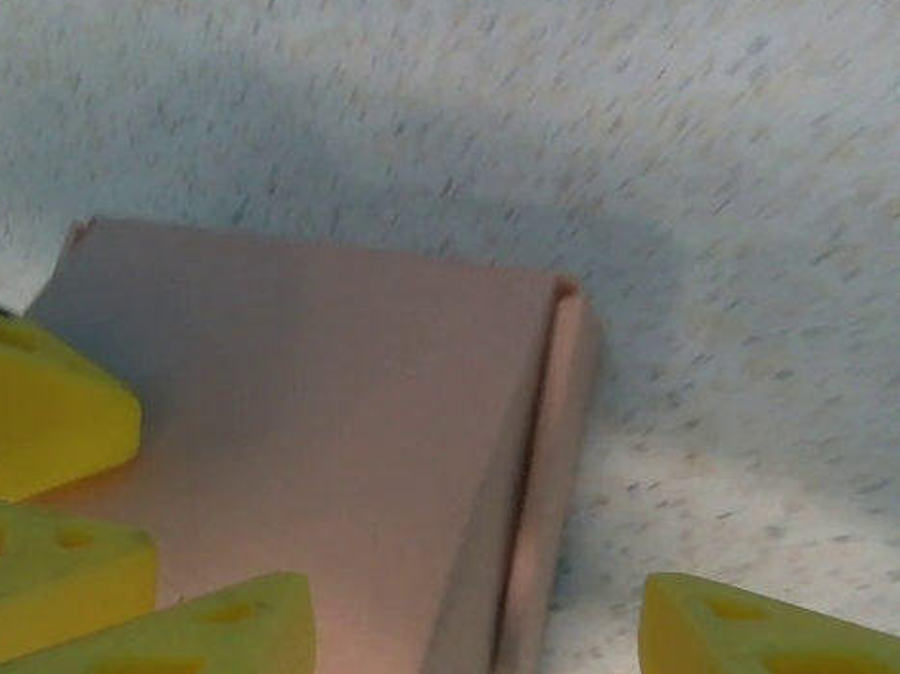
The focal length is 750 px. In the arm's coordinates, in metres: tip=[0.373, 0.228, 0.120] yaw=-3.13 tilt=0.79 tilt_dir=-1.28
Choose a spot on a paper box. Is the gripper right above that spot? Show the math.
Paper box: pixel (366, 414)
Where the gripper would land: (591, 582)
Offset right in the picture ≈ -0.037 m
Offset up in the picture ≈ 0.035 m
Picture right, in the arm's axes = (cos(yaw), sin(yaw)) = (cos(-3.13), sin(-3.13)) = (-1.000, -0.012)
Picture up, in the arm's axes = (-sin(yaw), cos(yaw)) = (0.012, -1.000)
Move = offset right * picture right + offset up * picture up = -0.037 * (-1.000, -0.012) + 0.035 * (0.012, -1.000) = (0.037, -0.035) m
Target = tip + move = (0.373, 0.228) + (0.037, -0.035) = (0.410, 0.193) m
Length of the move = sqrt(0.037^2 + (-0.035)^2) = 0.051 m
Lined up (within 0.02 m)? 0.051 >= 0.02, so no
